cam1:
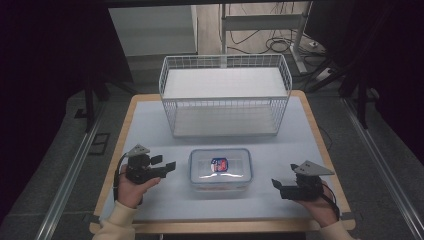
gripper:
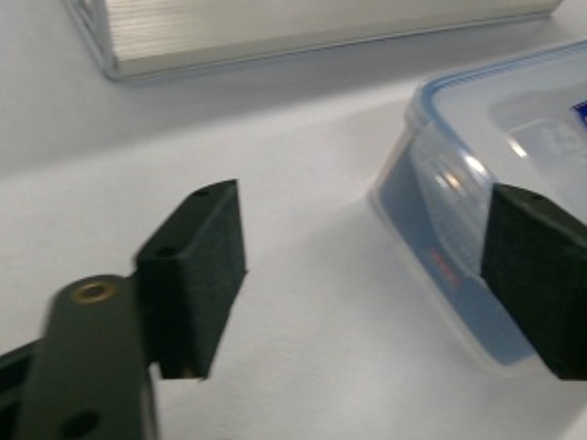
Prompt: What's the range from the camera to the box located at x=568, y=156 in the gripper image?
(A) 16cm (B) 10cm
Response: A

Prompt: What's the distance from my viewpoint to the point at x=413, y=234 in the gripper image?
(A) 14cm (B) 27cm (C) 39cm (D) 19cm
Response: D

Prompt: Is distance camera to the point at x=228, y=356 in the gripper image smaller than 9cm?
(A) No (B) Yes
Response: A

